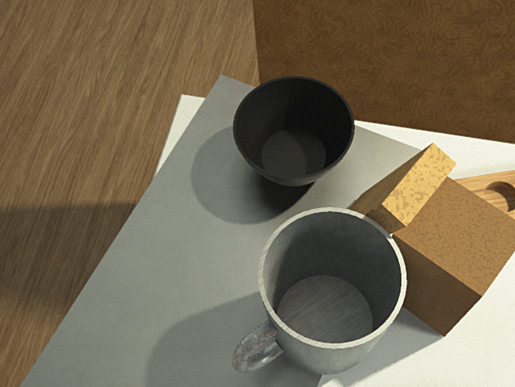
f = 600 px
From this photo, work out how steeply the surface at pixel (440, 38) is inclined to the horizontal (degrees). 90°
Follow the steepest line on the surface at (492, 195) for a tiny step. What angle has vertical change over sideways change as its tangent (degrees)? 0°
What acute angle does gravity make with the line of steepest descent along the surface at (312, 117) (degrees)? 24°
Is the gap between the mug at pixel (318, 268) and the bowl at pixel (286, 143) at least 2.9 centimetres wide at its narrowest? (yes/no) Yes
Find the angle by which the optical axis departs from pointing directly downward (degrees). 27°
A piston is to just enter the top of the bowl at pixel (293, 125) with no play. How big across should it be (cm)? 9.5 centimetres
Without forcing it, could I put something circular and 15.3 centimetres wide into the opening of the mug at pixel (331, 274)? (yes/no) No
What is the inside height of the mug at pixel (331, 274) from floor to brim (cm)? 11.1 centimetres
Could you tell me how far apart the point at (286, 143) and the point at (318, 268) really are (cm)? 12.6 centimetres
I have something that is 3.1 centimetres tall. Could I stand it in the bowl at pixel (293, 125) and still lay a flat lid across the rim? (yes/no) Yes
